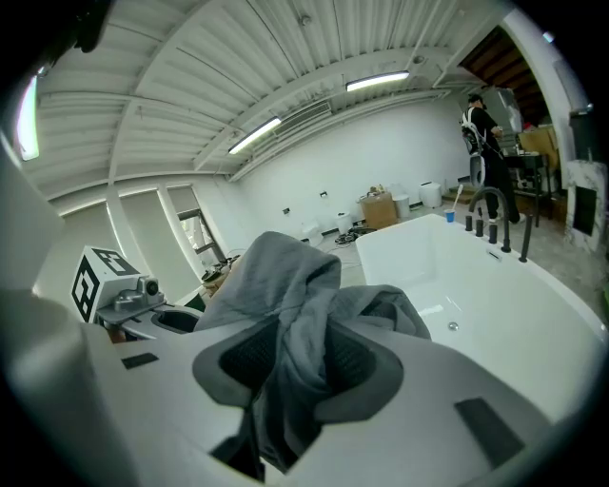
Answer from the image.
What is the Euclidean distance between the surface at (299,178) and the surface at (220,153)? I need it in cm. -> 196.6 cm
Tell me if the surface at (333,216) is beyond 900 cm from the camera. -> no
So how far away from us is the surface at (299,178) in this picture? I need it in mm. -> 3461 mm
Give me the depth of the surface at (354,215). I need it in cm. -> 342.7 cm
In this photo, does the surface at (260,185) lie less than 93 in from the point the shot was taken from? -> no
